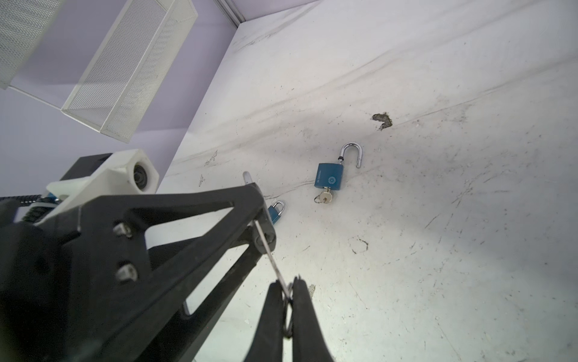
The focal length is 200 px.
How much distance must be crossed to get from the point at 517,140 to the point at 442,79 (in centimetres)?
10.9

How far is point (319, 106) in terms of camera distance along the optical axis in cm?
36.6

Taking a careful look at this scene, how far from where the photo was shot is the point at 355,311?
0.774ft

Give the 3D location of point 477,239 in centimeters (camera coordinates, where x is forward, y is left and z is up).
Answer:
(20.3, -19.2, -6.1)

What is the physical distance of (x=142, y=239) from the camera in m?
0.098

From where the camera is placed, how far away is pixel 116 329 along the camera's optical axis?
6.1cm

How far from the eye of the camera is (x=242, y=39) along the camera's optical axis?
0.605 metres

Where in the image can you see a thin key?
(271, 258)

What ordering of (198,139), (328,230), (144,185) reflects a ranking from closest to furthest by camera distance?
(144,185), (328,230), (198,139)

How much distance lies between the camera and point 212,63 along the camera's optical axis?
651 mm

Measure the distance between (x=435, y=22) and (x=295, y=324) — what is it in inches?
16.30

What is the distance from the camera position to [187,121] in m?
0.632

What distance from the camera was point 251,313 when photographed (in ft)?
0.988

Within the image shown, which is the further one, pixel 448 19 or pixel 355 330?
pixel 448 19

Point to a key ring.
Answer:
[289,309]

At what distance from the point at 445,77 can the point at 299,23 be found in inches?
13.85

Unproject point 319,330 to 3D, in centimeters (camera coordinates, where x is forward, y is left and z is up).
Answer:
(6.6, -1.1, -4.7)

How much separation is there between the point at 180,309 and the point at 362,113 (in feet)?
1.030

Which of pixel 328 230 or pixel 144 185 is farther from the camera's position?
pixel 328 230
